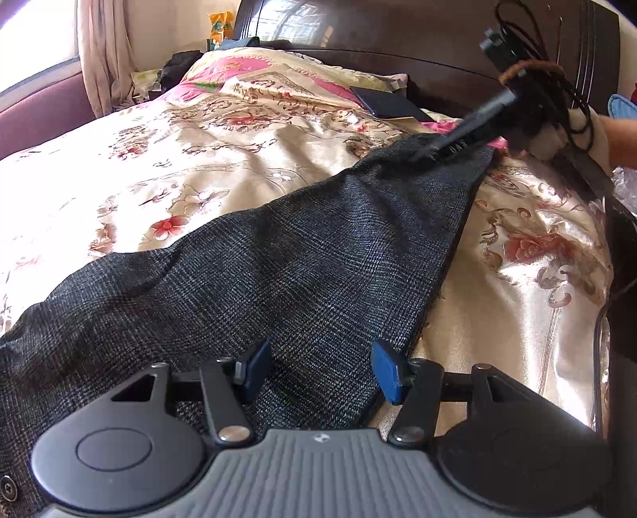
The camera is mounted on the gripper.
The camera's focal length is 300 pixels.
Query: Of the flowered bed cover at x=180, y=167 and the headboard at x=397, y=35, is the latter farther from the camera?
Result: yes
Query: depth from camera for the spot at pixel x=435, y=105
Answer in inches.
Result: 28.6
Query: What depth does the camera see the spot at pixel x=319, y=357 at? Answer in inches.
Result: 6.3
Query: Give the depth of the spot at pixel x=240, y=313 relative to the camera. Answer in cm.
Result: 17.5
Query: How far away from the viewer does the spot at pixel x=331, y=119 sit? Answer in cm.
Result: 54.6
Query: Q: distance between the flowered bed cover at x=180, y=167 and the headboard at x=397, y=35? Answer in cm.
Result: 79.6
